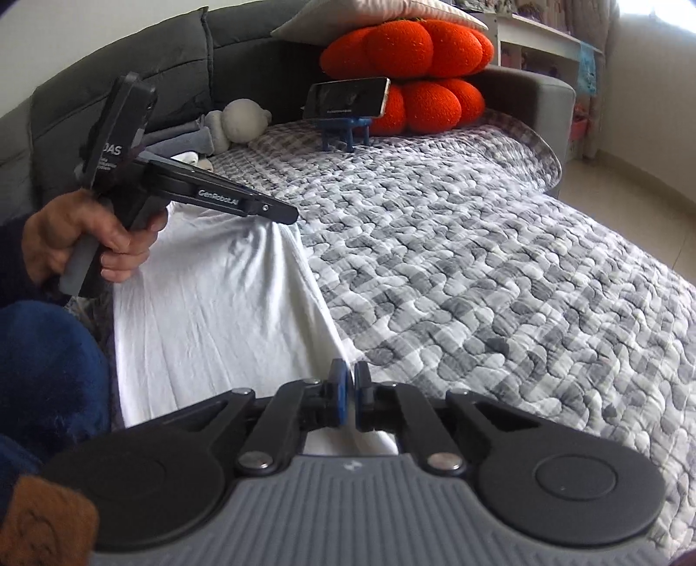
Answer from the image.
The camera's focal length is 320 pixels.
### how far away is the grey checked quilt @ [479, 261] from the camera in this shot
Maybe 0.243 m.

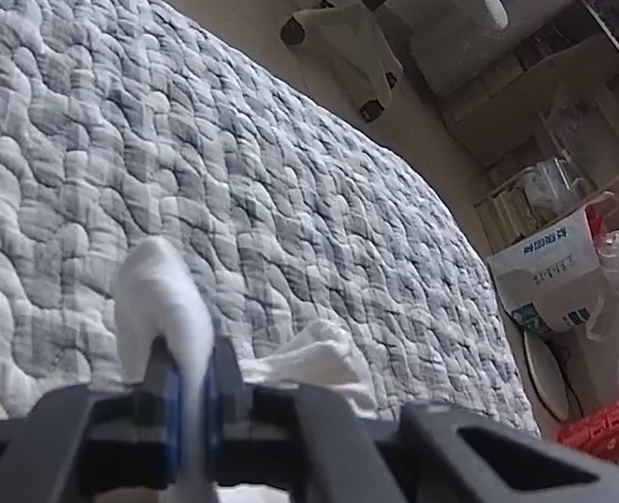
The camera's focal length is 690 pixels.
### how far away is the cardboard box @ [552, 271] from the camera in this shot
Maybe 1.884 m.

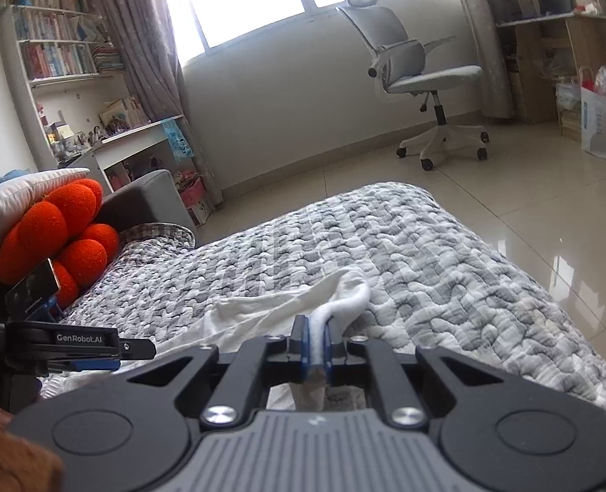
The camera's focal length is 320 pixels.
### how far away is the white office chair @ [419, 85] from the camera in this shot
Maybe 1.385 m.

